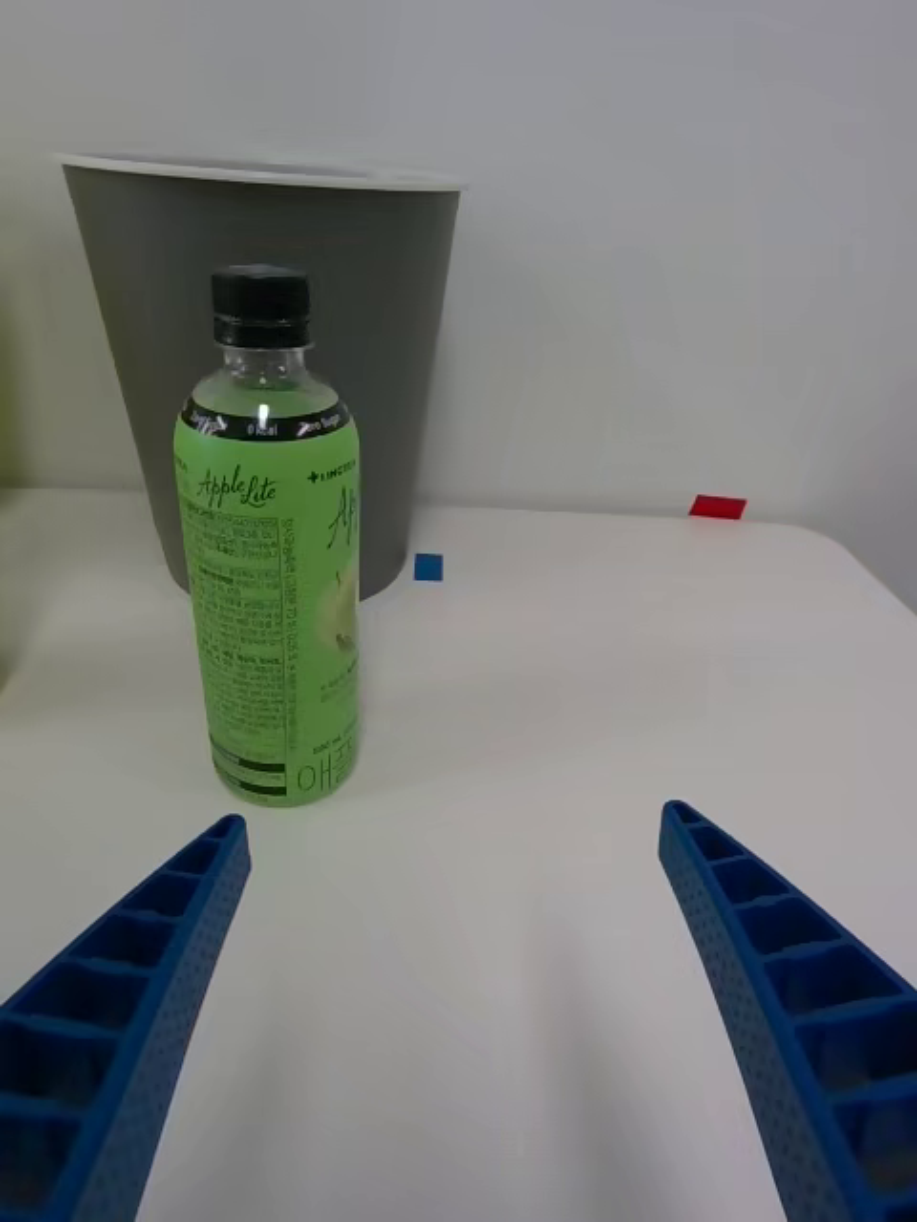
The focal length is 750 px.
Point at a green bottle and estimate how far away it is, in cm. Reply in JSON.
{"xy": [268, 478], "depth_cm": 23.6}
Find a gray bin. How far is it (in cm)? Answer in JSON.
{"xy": [377, 270], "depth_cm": 35.1}
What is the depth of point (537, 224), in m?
0.50
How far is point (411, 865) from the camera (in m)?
0.30
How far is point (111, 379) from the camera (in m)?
0.54
